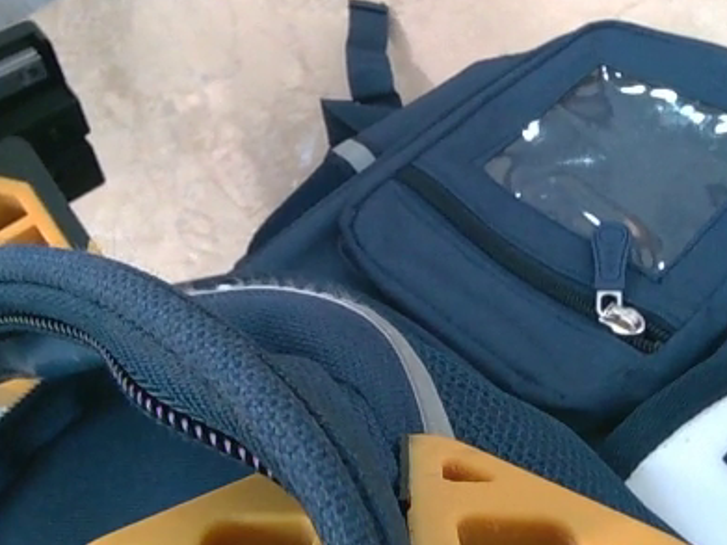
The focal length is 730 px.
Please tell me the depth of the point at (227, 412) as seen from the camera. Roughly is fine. Approx. 7 cm.
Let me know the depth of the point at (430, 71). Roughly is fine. Approx. 42 cm.
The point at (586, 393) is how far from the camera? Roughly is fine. Approx. 21 cm.
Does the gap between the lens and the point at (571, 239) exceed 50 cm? No.
